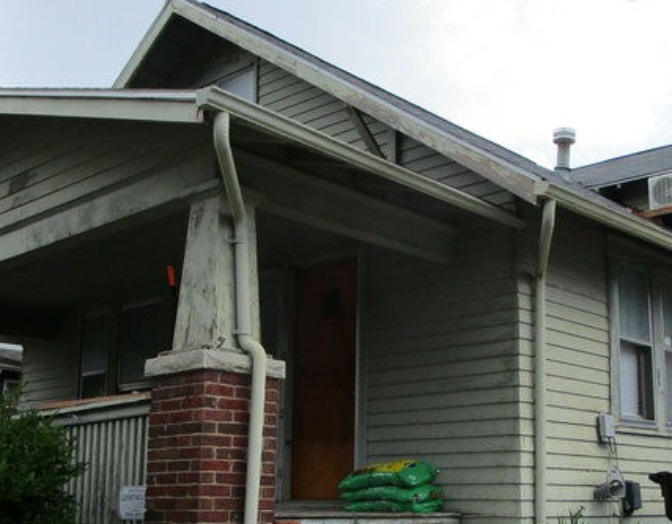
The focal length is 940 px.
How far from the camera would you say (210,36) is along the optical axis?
1113 cm

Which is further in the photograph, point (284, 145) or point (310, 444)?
point (310, 444)

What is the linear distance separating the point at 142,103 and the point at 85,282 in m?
4.40

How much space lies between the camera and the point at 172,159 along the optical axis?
20.6 ft

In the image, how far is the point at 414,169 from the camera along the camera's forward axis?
841 centimetres

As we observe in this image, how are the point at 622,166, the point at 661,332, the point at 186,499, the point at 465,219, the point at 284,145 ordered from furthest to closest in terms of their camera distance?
the point at 622,166
the point at 661,332
the point at 465,219
the point at 284,145
the point at 186,499

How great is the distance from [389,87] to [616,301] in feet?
13.6

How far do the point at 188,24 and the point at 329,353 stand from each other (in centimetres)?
460

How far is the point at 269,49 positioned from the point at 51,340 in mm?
4635

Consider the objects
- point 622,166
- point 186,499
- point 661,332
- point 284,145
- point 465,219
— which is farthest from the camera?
point 622,166

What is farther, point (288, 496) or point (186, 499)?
point (288, 496)

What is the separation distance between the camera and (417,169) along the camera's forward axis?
8.38 meters

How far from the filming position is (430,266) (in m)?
7.98

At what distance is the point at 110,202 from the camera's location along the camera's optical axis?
6.89m

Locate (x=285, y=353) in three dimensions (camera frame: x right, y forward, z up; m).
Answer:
(-0.46, 8.74, -0.85)

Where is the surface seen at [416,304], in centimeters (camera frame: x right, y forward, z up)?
(68, 799, -36)

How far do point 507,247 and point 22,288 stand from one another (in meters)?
5.42

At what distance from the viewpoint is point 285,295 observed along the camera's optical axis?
8873 mm

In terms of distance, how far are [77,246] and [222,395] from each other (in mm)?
2832

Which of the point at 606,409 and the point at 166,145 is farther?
the point at 606,409

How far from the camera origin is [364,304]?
8.34m

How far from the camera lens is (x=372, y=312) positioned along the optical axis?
8284mm

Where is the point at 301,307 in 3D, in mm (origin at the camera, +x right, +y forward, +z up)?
(-320, 8875, -432)
